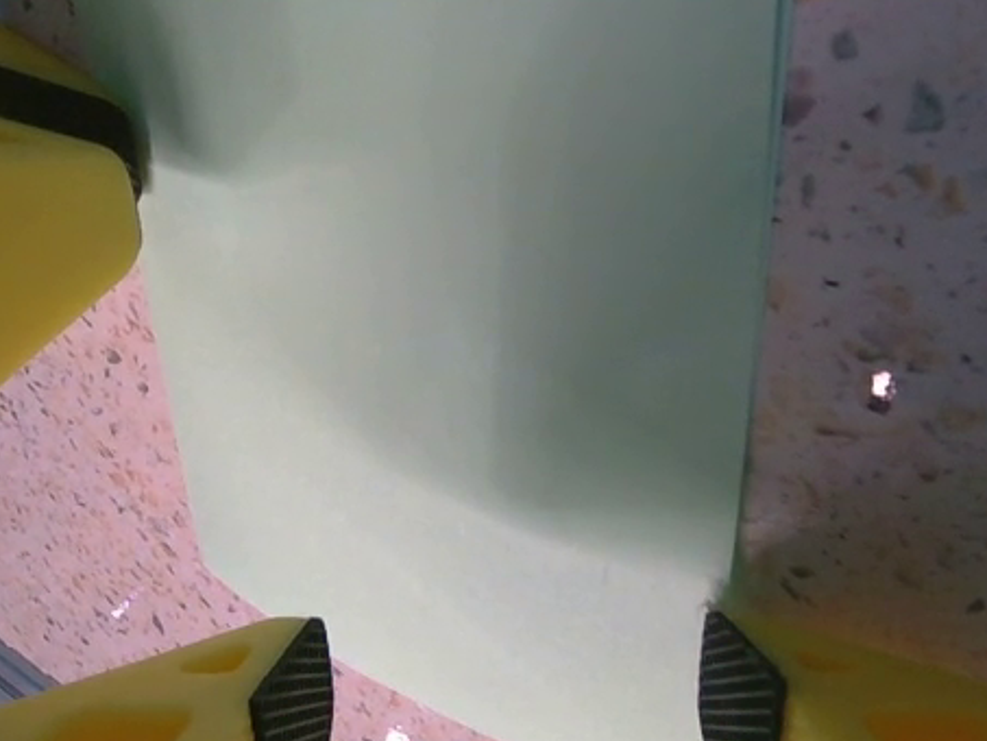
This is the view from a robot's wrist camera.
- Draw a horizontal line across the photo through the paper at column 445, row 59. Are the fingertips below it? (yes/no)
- yes
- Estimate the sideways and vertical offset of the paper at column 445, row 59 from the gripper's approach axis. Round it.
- left by 0.01 m; up by 0.06 m
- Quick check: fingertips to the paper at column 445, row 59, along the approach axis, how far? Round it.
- roughly 0.02 m
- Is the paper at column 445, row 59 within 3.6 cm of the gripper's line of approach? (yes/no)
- no
